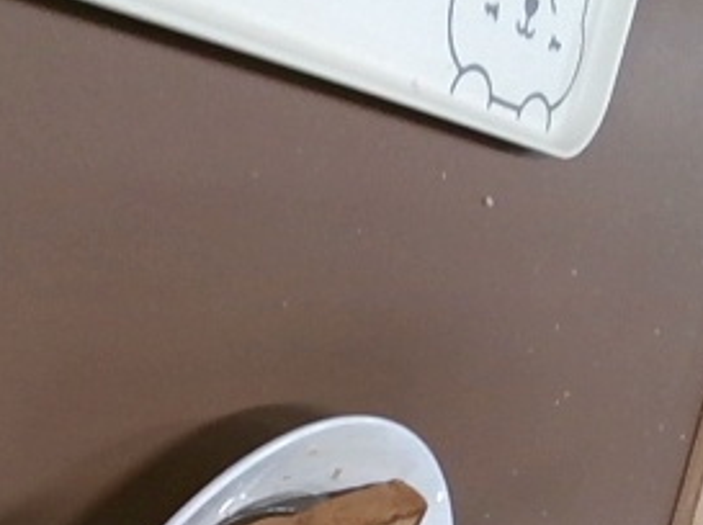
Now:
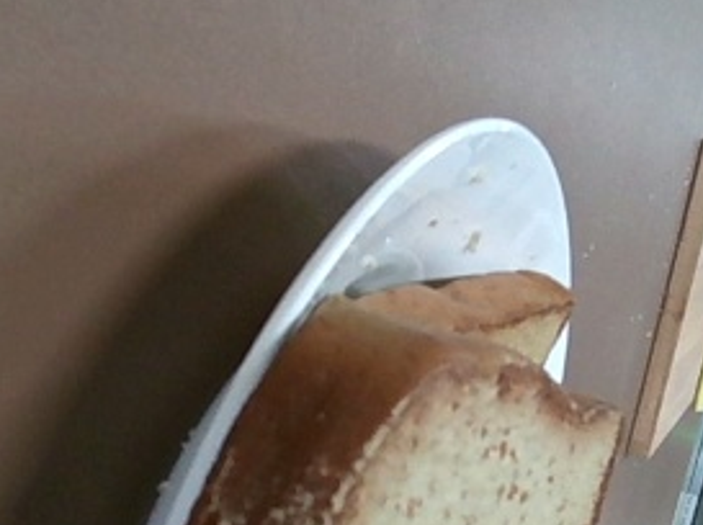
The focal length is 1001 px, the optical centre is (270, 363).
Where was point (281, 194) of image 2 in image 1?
[186, 457]
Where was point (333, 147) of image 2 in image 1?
[231, 418]
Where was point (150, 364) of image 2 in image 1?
out of view
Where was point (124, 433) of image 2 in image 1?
out of view
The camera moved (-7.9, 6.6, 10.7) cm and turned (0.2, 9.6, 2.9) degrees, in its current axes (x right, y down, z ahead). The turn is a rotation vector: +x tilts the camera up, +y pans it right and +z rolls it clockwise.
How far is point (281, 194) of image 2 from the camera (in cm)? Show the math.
Same point in image 1: (186, 457)
Lens distortion: small
With the camera's turn undone = (186, 457) rotated by (-0.2, -9.6, -2.9) degrees = (18, 472)
Shift in y = 472 - 194 = 278 px
Pixels from centre = 472 - 363 = 109 px
Depth = (focal length · move down - pixels from centre · move ahead) / shift = (1001 · 6.6 - 109 · 10.7) / 278 = (6606.6 - 1166.3) / 278 = 5440.3 / 278 = 19.6 cm
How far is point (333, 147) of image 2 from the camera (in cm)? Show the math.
Same point in image 1: (231, 418)
Lens distortion: small
With the camera's turn undone = (231, 418) rotated by (-0.2, -9.6, -2.9) degrees = (63, 429)
Shift in y = 429 - 147 = 282 px
Pixels from centre = 429 - 363 = 66 px
Depth = (focal length · move down - pixels from centre · move ahead) / shift = (1001 · 6.6 - 66 · 10.7) / 282 = (6606.6 - 706.2) / 282 = 5900.4 / 282 = 20.9 cm
